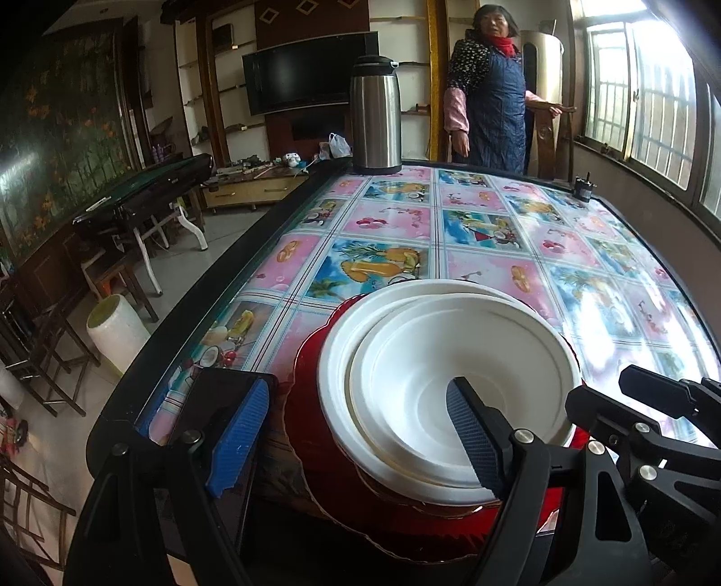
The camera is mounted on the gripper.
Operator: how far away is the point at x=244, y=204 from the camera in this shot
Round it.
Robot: 93 inches.
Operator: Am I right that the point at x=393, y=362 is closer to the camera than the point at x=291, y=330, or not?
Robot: Yes.
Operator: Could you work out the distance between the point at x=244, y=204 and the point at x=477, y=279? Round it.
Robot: 101 inches.
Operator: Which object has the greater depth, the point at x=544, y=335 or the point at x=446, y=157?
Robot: The point at x=446, y=157.
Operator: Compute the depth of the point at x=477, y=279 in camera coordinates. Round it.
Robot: 12 inches.
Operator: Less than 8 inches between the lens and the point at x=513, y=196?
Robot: No.
